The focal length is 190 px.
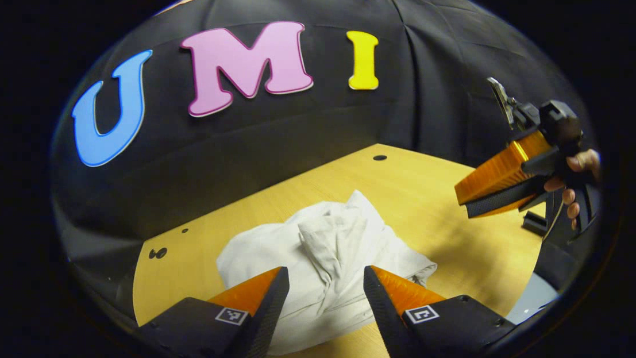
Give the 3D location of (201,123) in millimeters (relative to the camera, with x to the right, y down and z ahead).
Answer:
(-301, -167, 389)

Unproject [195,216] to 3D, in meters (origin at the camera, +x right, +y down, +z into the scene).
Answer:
(-0.416, 0.139, 0.511)

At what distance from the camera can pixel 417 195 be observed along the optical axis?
0.419 metres

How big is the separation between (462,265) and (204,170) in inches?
25.53

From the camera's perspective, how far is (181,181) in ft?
1.398

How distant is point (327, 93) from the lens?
532mm

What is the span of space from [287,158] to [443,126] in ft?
2.464

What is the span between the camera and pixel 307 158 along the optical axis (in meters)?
0.610

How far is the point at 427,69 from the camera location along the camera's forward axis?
60.6cm

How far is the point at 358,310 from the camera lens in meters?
0.166

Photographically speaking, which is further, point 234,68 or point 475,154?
point 475,154

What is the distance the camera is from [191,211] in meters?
0.493

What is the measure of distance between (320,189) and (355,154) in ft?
0.918

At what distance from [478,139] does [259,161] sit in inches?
38.60

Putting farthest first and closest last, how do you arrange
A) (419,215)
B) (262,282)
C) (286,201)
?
(286,201), (419,215), (262,282)

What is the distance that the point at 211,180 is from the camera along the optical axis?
18.90 inches

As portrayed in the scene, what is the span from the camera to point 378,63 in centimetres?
56.5

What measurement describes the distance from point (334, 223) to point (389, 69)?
75.0cm

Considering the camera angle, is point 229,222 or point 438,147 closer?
point 229,222

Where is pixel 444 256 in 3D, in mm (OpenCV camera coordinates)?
(221, 151, 237)

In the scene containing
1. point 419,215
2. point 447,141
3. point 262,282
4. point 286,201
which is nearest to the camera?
point 262,282

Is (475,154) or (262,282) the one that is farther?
(475,154)

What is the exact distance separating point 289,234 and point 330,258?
0.332 ft
